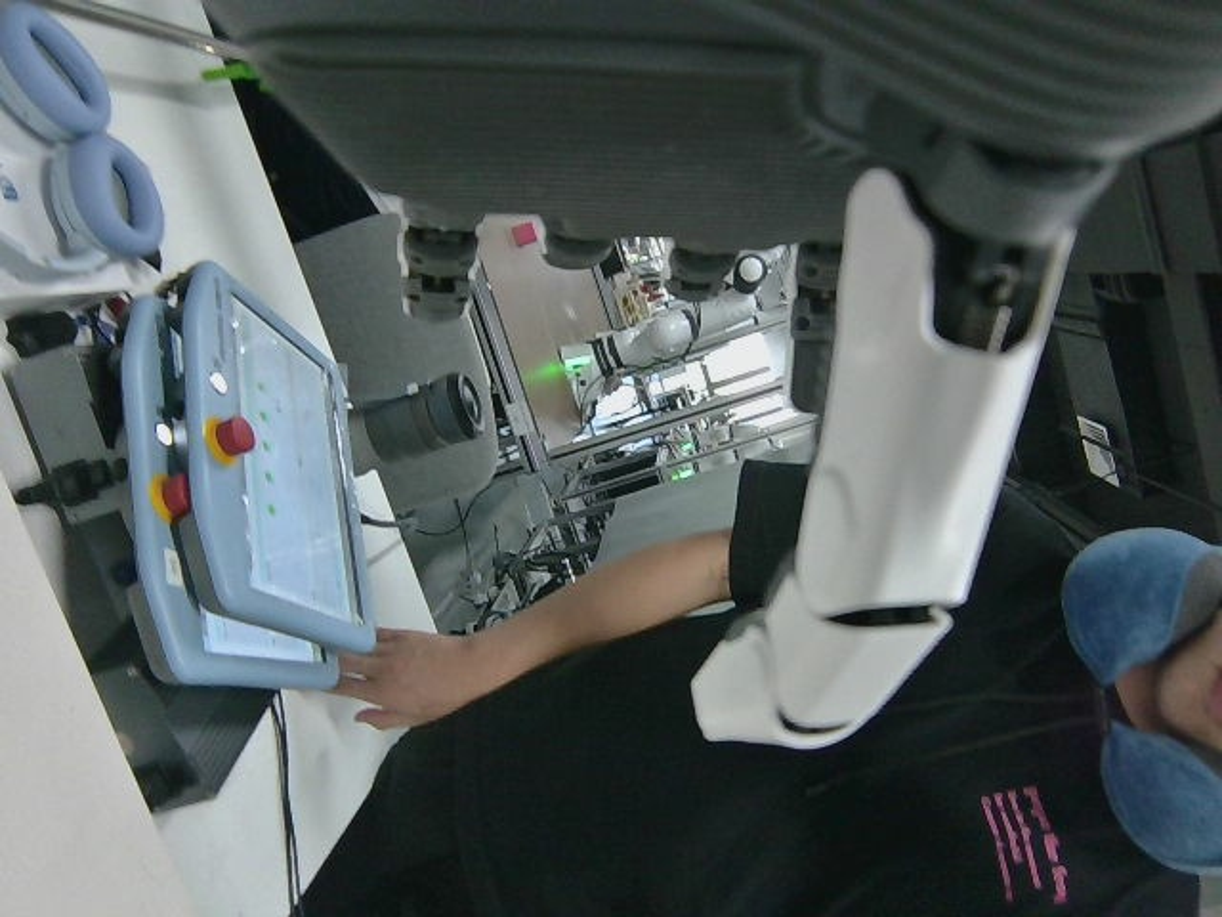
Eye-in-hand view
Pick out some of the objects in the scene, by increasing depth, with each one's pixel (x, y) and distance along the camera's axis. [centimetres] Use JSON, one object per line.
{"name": "light blue ring handle", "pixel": [48, 79], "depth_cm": 59.8}
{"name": "light blue ring handle", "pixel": [90, 207], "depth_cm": 61.6}

